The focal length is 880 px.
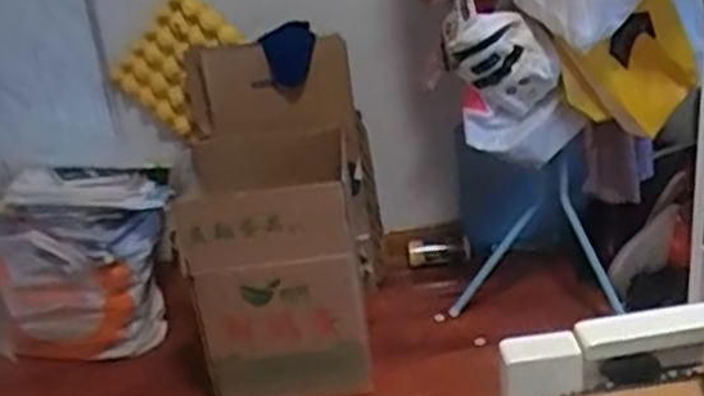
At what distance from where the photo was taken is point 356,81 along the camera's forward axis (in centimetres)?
191.4

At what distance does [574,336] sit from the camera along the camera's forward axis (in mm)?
1111

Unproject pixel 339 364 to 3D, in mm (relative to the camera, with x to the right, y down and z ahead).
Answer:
(-23, 331, 1744)

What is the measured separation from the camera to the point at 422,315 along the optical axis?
6.565 ft

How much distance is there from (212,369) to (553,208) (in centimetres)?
79.2

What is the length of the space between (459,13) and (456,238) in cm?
73.3

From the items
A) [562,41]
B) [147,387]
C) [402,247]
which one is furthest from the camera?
[402,247]

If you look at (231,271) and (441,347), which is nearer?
(231,271)

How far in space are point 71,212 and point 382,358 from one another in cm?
73.9

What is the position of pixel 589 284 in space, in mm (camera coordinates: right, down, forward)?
(521, 190, 1898)

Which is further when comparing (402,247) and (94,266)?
(402,247)

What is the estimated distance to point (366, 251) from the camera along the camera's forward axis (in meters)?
2.029

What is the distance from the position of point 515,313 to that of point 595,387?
2.791ft

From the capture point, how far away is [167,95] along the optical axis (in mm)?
2019

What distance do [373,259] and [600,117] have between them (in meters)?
0.642

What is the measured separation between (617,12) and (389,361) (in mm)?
867

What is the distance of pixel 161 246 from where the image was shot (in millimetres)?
1970

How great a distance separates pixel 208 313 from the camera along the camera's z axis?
1736 mm

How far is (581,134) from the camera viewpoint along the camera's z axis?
1797mm

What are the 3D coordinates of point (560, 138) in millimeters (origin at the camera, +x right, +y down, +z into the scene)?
(420, -120, 1742)

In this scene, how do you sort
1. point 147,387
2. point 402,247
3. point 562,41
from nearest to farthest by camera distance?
1. point 562,41
2. point 147,387
3. point 402,247

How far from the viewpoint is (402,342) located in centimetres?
193.6

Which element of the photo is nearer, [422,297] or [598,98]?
[598,98]
